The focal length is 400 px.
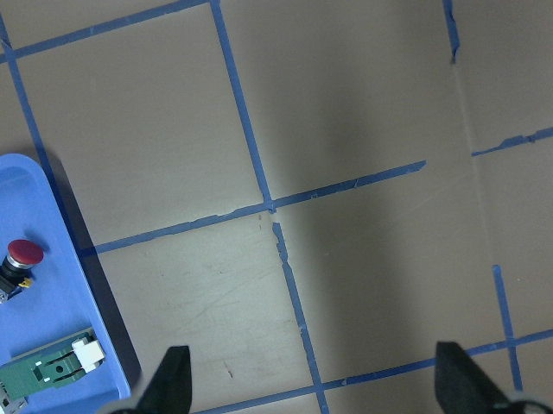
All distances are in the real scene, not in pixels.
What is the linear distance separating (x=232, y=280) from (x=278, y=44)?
277 mm

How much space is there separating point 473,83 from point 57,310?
555 millimetres

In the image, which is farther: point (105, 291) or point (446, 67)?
point (105, 291)

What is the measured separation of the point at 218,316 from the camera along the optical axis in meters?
0.489

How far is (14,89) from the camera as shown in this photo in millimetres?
454

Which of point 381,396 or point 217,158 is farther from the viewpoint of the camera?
point 381,396

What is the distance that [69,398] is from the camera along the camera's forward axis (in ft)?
1.655

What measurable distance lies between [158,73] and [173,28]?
0.051 meters

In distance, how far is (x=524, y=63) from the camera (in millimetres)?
438

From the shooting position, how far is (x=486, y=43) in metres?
0.436

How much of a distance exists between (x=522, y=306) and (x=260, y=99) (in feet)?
1.295

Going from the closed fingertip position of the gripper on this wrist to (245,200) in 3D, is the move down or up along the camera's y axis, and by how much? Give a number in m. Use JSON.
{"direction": "up", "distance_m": 0.067}

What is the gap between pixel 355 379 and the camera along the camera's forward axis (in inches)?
19.57

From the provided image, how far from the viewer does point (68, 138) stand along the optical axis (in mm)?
461

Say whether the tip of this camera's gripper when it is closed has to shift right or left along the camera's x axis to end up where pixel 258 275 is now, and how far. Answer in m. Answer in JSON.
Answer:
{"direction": "left", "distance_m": 0.037}

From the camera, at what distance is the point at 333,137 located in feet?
1.491

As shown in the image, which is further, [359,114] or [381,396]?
[381,396]

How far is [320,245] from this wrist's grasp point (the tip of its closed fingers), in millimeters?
315

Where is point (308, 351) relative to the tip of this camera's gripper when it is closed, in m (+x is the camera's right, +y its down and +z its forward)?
(0.023, 0.119, 0.333)

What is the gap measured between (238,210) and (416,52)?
266 mm

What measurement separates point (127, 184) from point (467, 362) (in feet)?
1.385

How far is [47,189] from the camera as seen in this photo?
44.1 centimetres

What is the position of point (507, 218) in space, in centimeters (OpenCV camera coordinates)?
(26.5, 1.2, 46.3)

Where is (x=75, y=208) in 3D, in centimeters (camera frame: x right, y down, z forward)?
(-24.0, 0.0, 47.3)

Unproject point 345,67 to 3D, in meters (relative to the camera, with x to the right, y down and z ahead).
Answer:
(0.073, -0.156, 0.443)
